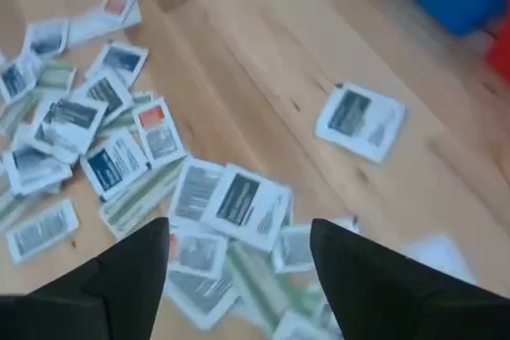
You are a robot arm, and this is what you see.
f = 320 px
Tell me the end-effector-frame translation to the blue bin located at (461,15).
17.6 centimetres to the right, 8.6 centimetres up, 16.6 centimetres forward
30 centimetres forward along the gripper axis — would that still leave it short of the green-striped packet located at (127,208)?
No
Which way to the green-striped packet located at (127,208) from the tool tip, left or right?
Left
